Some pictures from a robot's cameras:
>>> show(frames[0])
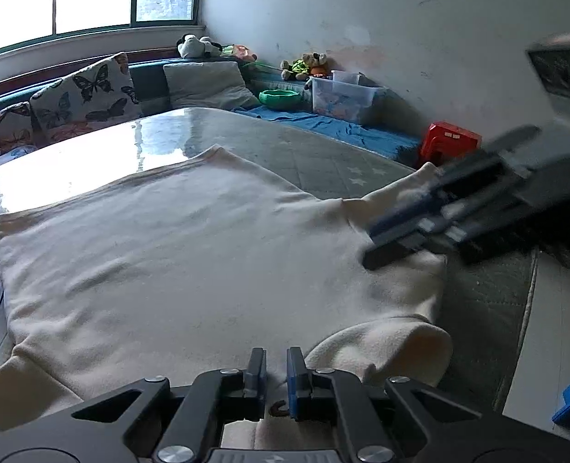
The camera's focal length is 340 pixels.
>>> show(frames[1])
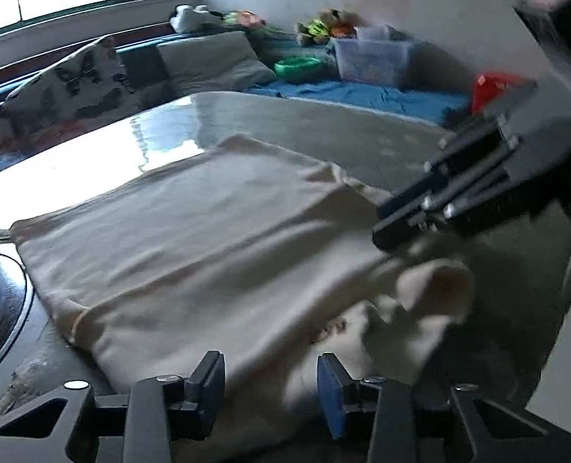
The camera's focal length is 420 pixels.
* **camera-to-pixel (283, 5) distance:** 252.7 centimetres
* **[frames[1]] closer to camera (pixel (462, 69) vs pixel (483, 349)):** pixel (483, 349)
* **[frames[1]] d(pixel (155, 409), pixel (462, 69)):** 231.2 centimetres
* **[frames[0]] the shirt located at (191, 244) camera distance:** 25.4 centimetres
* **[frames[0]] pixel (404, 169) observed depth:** 46.6 centimetres
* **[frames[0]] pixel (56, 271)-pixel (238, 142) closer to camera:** pixel (56, 271)
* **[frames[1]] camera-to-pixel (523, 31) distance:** 165.1 centimetres
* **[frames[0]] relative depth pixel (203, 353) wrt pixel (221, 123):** -42.8 centimetres
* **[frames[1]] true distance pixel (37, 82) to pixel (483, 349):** 199.8 centimetres
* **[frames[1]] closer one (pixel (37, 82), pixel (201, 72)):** pixel (37, 82)
